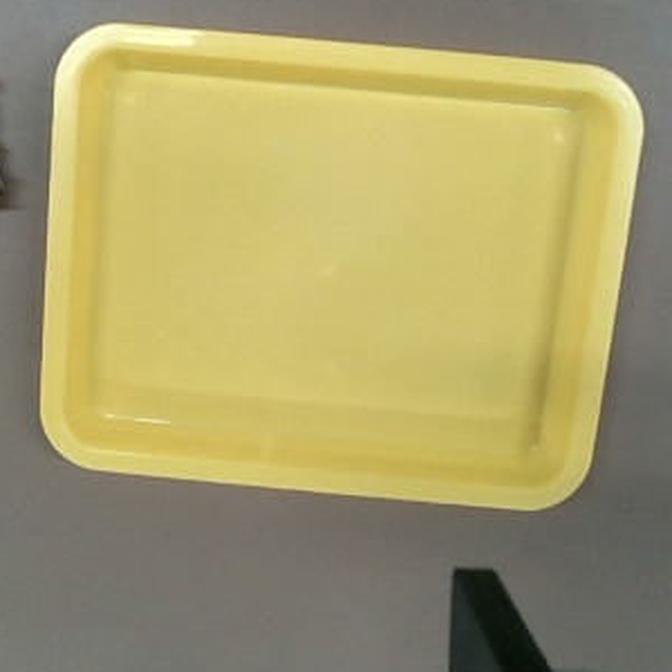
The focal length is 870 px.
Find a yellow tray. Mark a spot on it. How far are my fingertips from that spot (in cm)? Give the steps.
Where the fingertips would meet: at (208, 590), depth ~ 16.4 cm
Yellow tray: at (63, 249), depth ~ 50.9 cm
Ahead = object depth - fingertip depth = 50.9 - 16.4 = 34.5 cm
Right of the fingertips ~ -10.7 cm
Down from the fingertips ~ -7.4 cm
Straight-line distance = sqrt(ahead**2 + right**2 + down**2) = sqrt(34.5**2 + (-10.7)**2 + (-7.4)**2) = 36.9 cm
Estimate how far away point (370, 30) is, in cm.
50.8
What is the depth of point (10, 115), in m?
0.525
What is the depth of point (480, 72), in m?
0.491
